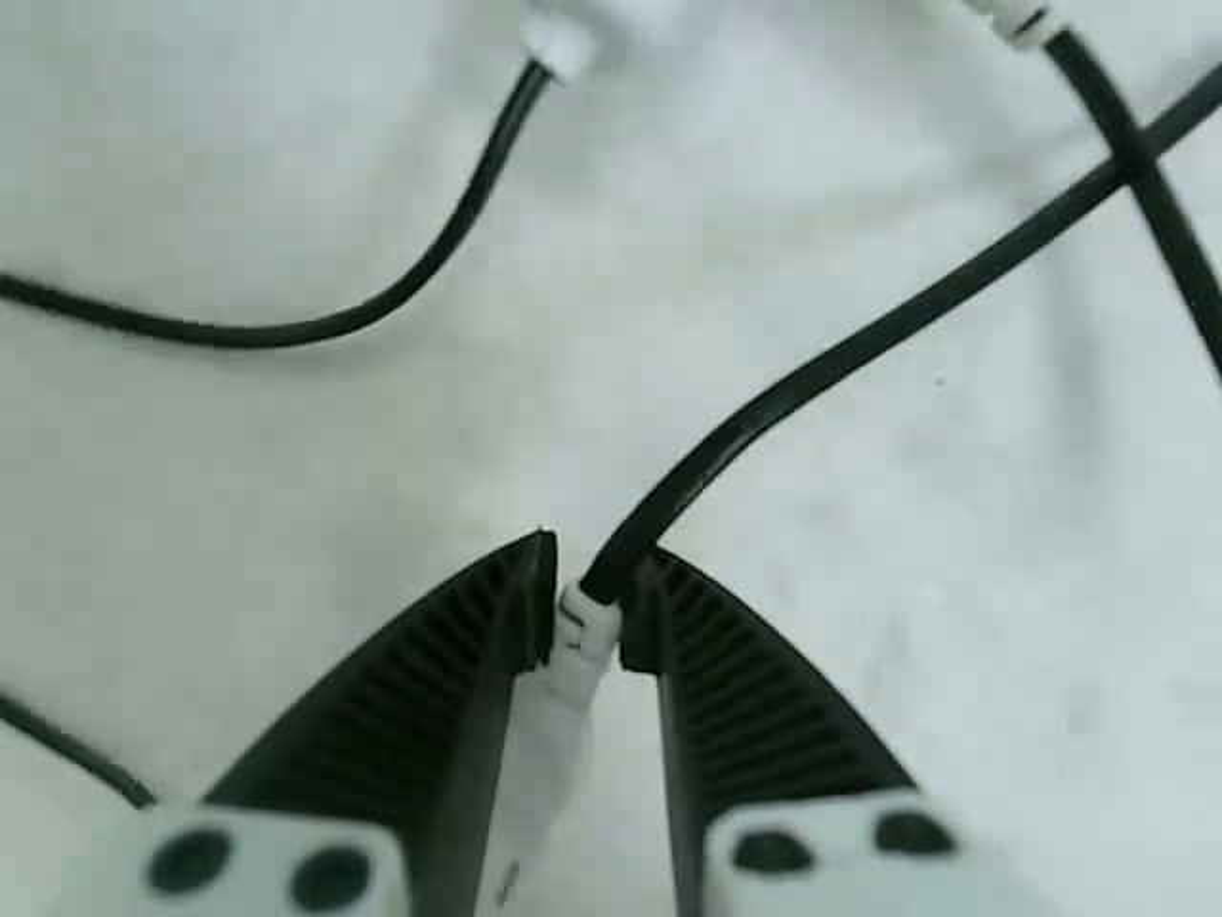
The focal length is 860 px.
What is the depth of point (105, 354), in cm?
15.7
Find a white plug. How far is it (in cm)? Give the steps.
Pixel: (575, 37)
Opposite edges: (524, 41), (674, 41)
Size in the image = 674 - 524 = 150 px
Actual size ~ 2.3 cm
Depth = focal length * actual size / size in the image = 860 * 2.3 / 150 = 13.2 cm
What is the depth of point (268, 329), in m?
0.152
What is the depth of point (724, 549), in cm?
16.0
